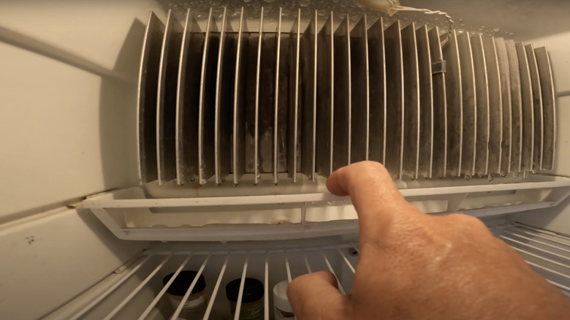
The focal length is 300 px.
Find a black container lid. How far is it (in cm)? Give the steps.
Location: (184, 283)
Opposite edges: (162, 284), (205, 281)
Apparent span = sqrt((205 - 162)**2 + (284 - 281)**2) = 43 px
Real span ~ 4.5 cm
Depth = focal length * real span / apparent span = 300 * 4.5 / 43 = 31.4 cm
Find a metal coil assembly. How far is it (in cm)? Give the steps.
Location: (336, 99)
Opposite edges: (140, 96), (552, 105)
Apparent span = sqrt((552 - 140)**2 + (105 - 96)**2) = 412 px
Real span ~ 40.7 cm
Depth = focal length * real span / apparent span = 300 * 40.7 / 412 = 29.6 cm
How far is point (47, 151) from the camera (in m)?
0.229
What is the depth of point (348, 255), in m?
0.350
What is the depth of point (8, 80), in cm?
20.7
